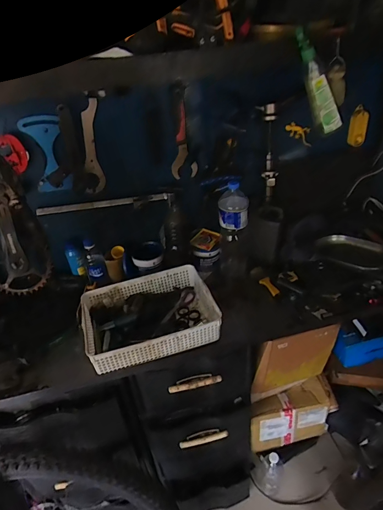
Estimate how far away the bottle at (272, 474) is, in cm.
125.2
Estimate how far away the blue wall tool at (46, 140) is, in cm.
88.6
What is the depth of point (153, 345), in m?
0.855
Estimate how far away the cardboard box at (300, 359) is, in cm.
106.4
